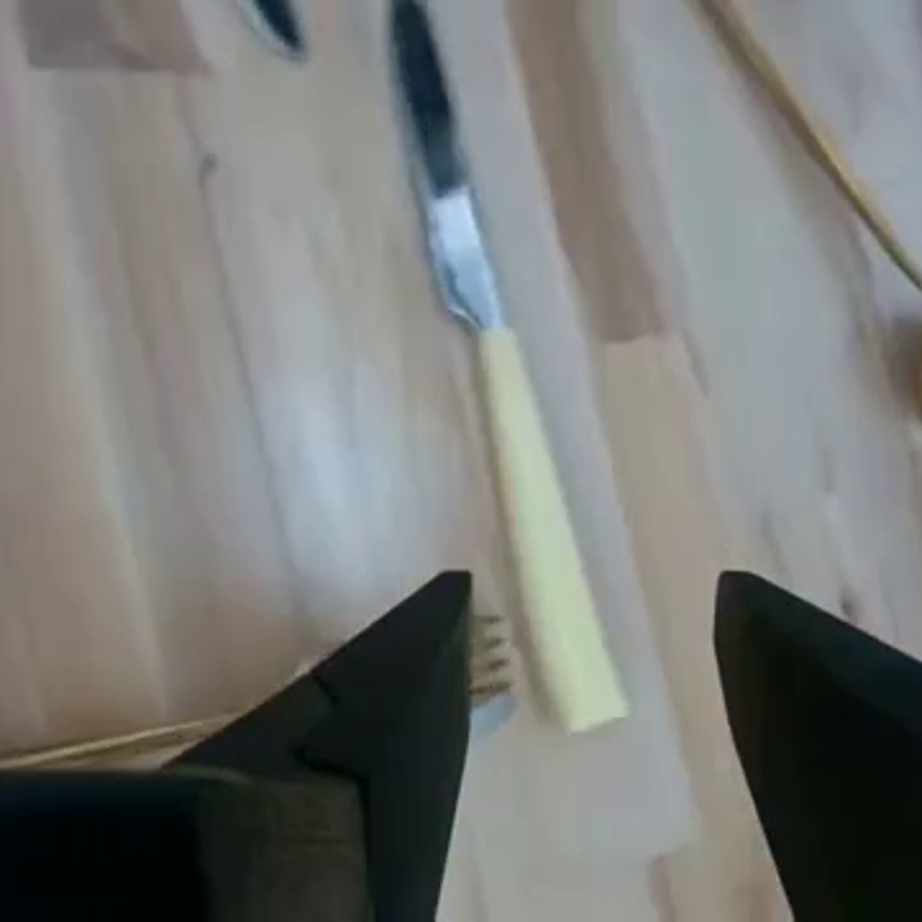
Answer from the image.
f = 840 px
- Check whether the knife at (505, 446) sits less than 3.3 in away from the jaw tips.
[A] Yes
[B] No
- B
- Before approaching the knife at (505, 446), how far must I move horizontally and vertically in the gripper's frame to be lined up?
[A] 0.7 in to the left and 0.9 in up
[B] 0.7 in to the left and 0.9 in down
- B
